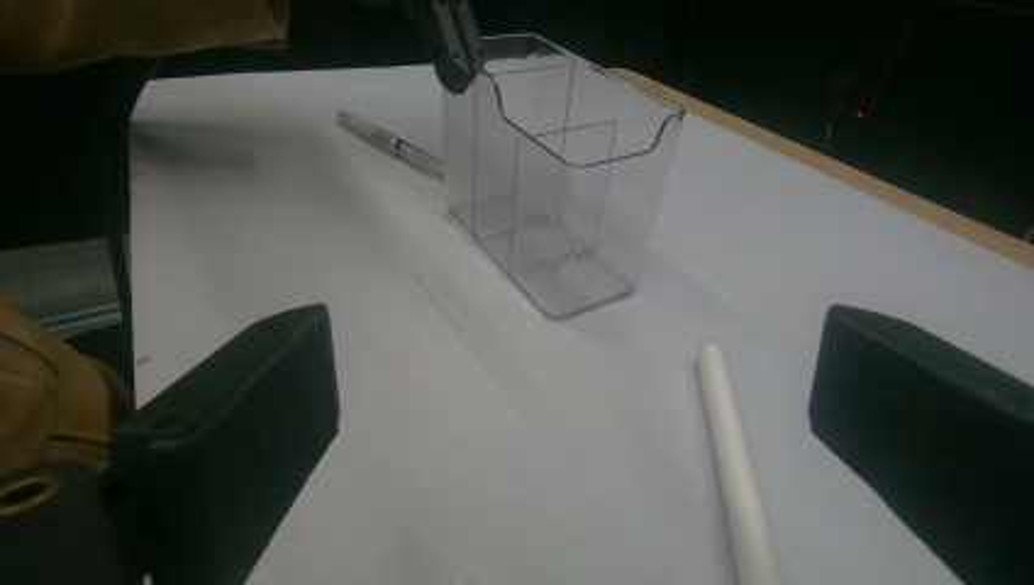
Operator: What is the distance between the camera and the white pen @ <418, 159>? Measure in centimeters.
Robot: It's roughly 39.6 cm from the lens.
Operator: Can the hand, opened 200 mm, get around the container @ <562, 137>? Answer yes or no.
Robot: Yes.
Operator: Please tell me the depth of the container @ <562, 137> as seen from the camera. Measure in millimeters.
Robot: Close to 275 mm.
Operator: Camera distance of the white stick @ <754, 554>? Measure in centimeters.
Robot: The depth is 17.2 cm.
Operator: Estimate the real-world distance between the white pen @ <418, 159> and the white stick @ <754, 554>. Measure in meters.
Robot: Approximately 0.328 m.
